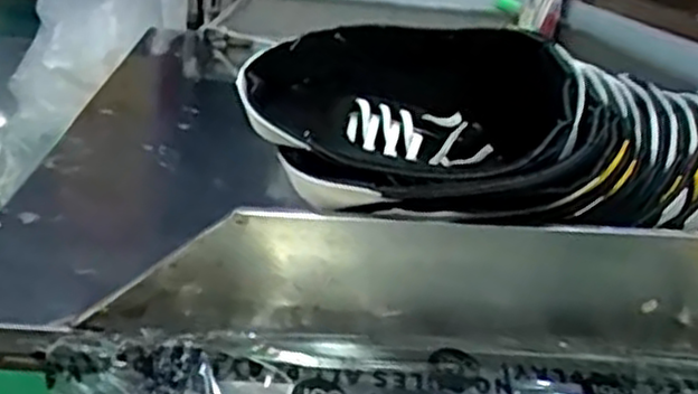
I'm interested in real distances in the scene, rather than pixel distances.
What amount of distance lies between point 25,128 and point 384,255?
1.998 meters

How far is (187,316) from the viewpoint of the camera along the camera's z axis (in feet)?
1.828

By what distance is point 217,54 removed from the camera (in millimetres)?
1787

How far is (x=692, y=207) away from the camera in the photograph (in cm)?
58.2

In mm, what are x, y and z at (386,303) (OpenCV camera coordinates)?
(26, 73, 575)

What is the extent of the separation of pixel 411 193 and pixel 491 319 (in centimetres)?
13.2

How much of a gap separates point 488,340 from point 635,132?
17.6cm

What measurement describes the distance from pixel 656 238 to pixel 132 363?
1.171 ft

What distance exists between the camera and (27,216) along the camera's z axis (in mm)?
724

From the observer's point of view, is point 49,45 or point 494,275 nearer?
point 494,275

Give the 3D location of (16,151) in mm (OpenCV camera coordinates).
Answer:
(-959, -131, 2413)

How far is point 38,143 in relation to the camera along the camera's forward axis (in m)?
2.266

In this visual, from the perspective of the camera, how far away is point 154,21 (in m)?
2.062

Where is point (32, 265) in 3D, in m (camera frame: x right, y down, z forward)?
(-0.247, 0.054, 0.655)

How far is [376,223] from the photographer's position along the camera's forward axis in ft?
1.743

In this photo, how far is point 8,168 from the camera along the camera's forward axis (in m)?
2.465

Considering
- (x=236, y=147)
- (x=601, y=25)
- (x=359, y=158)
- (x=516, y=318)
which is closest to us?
(x=359, y=158)

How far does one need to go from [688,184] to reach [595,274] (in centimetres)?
9.0

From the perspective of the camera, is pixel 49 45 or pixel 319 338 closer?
pixel 319 338

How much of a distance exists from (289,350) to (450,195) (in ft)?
0.511

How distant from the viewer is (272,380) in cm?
54.6

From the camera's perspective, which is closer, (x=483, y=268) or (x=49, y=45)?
(x=483, y=268)

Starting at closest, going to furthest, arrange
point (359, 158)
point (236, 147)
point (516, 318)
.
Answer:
point (359, 158) → point (516, 318) → point (236, 147)
